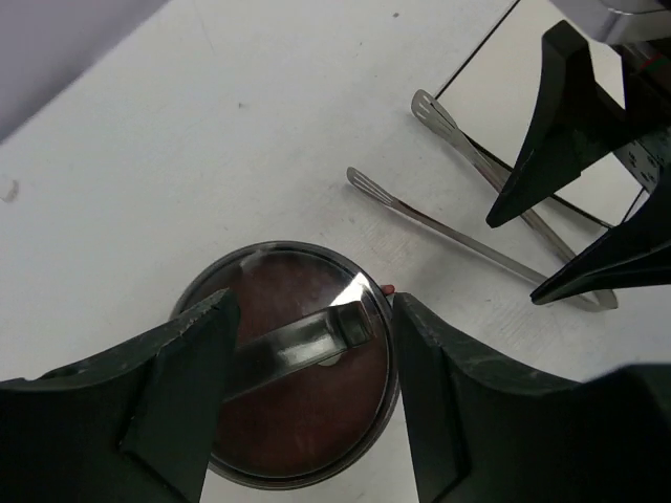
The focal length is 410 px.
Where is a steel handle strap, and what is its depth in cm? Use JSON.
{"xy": [299, 344], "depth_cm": 21.0}
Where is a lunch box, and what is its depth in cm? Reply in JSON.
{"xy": [304, 419], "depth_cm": 23.2}
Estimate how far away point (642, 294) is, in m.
0.386
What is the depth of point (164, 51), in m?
0.460
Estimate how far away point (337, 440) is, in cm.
23.0
